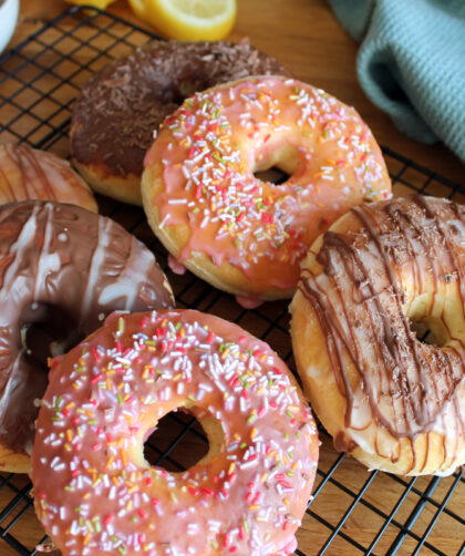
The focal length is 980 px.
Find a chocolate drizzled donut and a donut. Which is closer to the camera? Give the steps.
Chocolate drizzled donut: pixel (146, 105), depth ~ 40.5 cm
Donut: pixel (244, 203), depth ~ 36.0 cm
Compare the depths: 36.0 < 40.5
Closer to the camera: donut
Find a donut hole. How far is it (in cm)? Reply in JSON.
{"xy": [183, 440], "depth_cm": 34.7}
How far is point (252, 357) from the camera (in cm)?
32.2
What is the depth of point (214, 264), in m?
0.359
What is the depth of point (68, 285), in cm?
33.1
